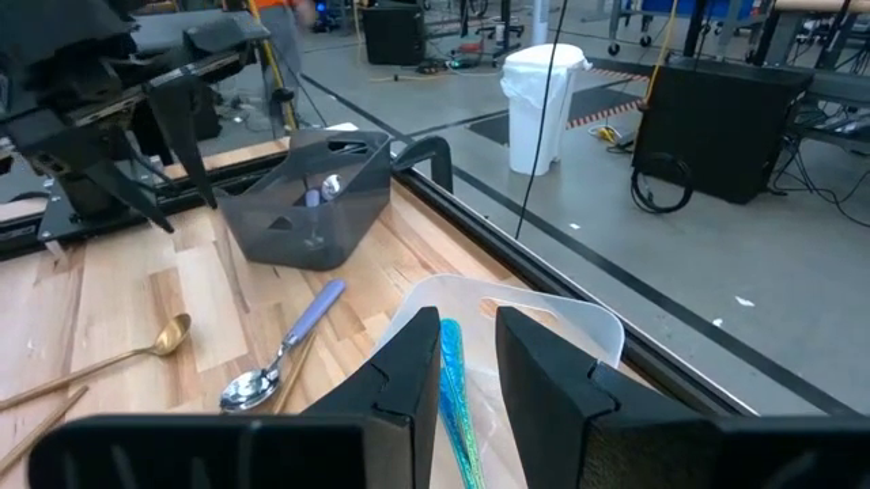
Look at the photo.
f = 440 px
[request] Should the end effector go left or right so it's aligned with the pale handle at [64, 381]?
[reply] Pretty sure it's left.
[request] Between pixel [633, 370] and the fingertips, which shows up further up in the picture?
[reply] The fingertips are further up in the picture.
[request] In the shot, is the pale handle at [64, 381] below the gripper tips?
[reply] Yes.
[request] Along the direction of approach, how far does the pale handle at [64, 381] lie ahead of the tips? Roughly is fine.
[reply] Roughly 20 centimetres.
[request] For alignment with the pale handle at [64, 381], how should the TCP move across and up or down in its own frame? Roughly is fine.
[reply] Move 31 centimetres to the left and 17 centimetres down.
